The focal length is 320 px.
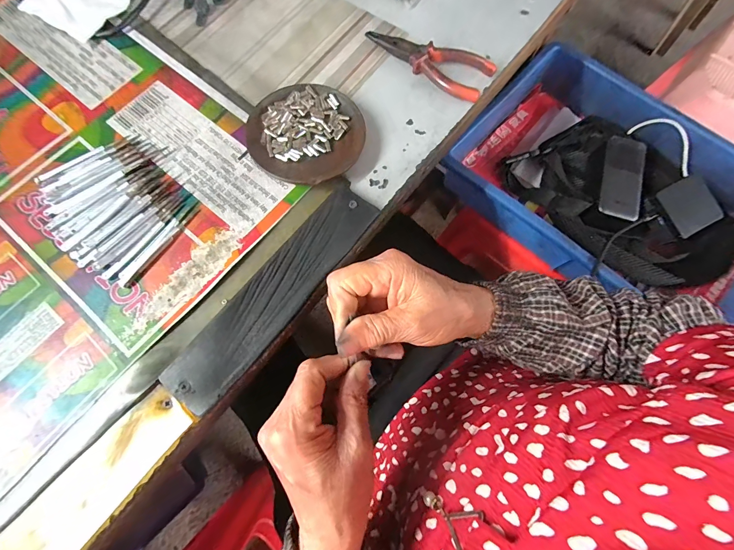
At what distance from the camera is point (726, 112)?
0.60 m

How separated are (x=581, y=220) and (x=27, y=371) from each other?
629 mm

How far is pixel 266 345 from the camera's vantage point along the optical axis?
10.49 inches

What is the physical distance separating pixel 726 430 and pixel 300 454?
0.22 metres

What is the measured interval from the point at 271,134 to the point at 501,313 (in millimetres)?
268

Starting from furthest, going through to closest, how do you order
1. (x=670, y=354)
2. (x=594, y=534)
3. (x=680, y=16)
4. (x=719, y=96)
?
(x=680, y=16) → (x=719, y=96) → (x=670, y=354) → (x=594, y=534)

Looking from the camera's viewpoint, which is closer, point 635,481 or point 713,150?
point 635,481

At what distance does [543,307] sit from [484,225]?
282 millimetres

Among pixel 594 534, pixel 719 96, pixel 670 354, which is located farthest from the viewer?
pixel 719 96

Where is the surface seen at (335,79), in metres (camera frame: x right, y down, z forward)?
(-0.035, -0.218, 0.360)

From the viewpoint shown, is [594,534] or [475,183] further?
[475,183]

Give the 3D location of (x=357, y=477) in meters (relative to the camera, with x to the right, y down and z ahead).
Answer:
(-0.006, 0.121, 0.193)

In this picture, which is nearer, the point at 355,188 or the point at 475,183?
the point at 355,188

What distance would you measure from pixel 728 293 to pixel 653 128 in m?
0.26

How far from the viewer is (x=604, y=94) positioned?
0.50m

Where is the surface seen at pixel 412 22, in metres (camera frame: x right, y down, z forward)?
(0.055, -0.304, 0.388)

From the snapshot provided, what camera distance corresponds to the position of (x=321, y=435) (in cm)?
19.1

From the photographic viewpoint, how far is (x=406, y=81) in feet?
1.19

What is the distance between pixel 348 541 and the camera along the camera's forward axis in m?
0.19

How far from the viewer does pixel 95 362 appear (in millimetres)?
265

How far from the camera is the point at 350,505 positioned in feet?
0.62

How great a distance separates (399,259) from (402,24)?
1.106 feet

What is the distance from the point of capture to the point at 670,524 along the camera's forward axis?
5.99 inches
